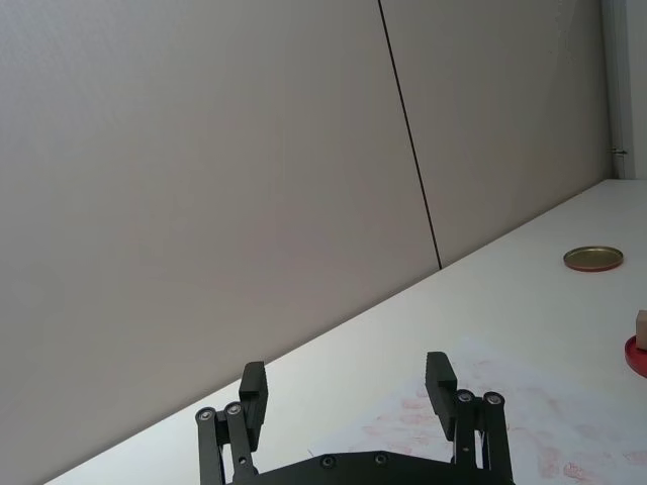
Q1. How far away does the spot at 404,248 sit from the point where this was shot? In inches, please. Format: JSON
A1. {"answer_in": 22.6}

Q2. How far away does the spot at 511,137 sit from the point where this was shot? In inches, please. Format: JSON
A2. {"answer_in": 25.5}

Q3. How far away does the spot at 76,150 sit from the point where this was shot? In inches, please. Format: JSON
A3. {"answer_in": 14.8}

Q4. How far away does the spot at 307,334 sit from the point where this was shot? In inches, please. Format: JSON
A4. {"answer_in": 20.4}

Q5. How far away does the spot at 334,28 sit from the point where this was shot? In inches, please. Format: JSON
A5. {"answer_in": 19.1}

Q6. How far away does the spot at 471,290 sit from the point where this was shot? In inches, please. Format: JSON
A6. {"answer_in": 20.6}

Q7. Not the pixel distance, the real one: how far is the spot at 511,137 from the spot at 334,28? In inches, please. Format: JSON
A7. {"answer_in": 13.7}

Q8. What's the distance from my viewpoint to the spot at 353,328? In inches, please. Format: JSON
A8. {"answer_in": 20.0}

